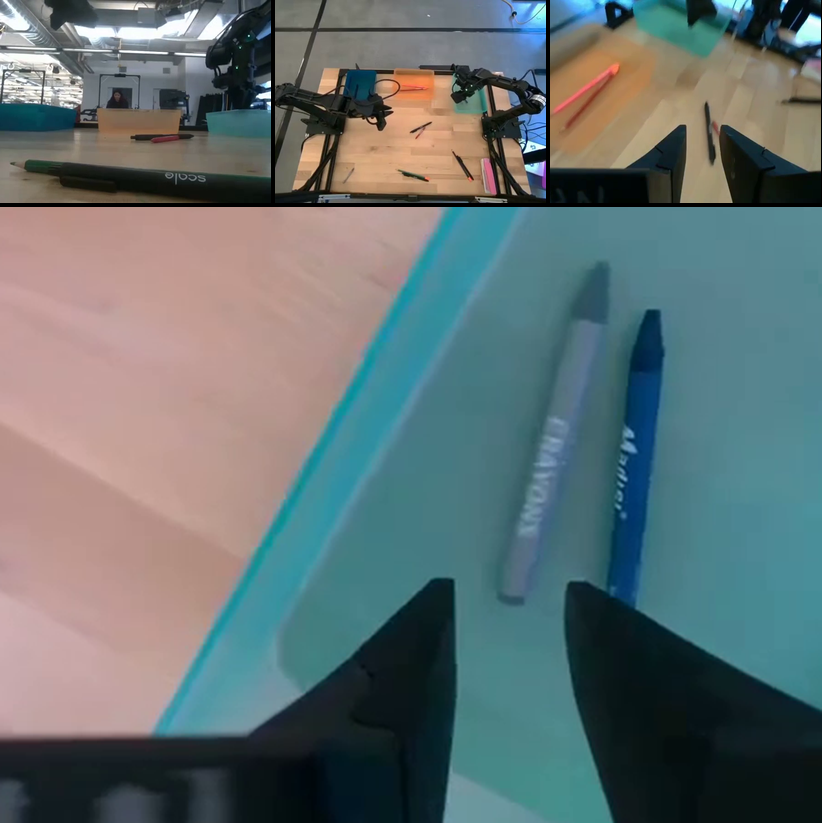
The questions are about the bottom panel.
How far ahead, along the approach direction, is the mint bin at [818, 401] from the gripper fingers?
58mm
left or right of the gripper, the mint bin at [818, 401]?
right
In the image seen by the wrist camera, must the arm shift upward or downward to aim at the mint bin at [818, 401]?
up
